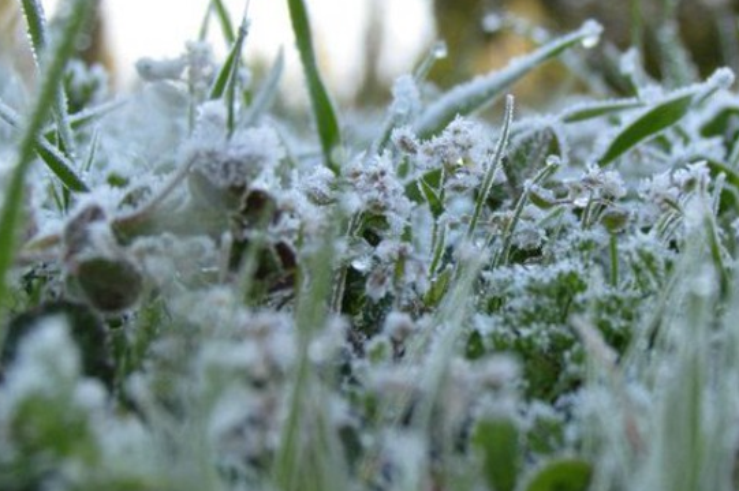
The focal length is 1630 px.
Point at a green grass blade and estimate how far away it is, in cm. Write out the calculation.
Position in the image: (496, 82)
Endpoints: (414, 128), (598, 25)
Size in the image = √((598 - 414)² + (128 - 25)²) = 211 px
Physical size ≈ 4.0 cm
Distance from the camera = focal length × physical size / size in the image = 1630 × 4.0 / 211 = 30.9 cm
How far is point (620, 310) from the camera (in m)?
0.22
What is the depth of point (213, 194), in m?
0.21
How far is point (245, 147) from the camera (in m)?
0.21
